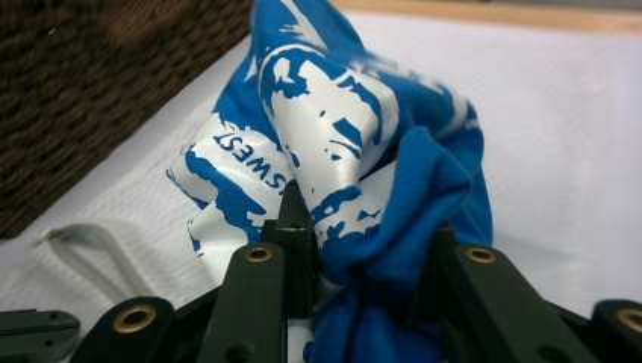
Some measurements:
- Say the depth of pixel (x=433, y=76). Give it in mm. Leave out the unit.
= 269
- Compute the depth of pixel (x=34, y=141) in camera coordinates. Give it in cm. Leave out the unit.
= 21.0
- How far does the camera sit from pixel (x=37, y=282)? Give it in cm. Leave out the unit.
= 18.2
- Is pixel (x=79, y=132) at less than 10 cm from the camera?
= no
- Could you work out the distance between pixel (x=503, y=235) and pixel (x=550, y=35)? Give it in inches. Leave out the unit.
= 8.9
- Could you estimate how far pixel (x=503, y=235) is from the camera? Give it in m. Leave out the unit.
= 0.173
